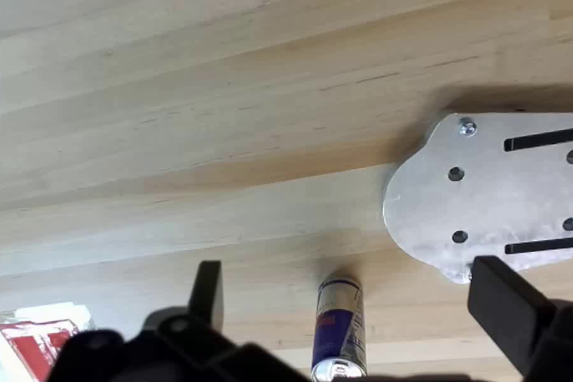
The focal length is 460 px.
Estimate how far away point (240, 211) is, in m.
0.519
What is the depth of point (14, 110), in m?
0.506
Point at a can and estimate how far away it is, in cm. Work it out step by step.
Position in the image: (340, 356)
Endpoints: (315, 329), (364, 329)
Size in the image = 364 − 315 = 49 px
Actual size ≈ 4.9 cm
Distance from the camera = focal length × actual size ÷ size in the image = 460 × 4.9 ÷ 49 = 46.0 cm
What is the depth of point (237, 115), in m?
0.466
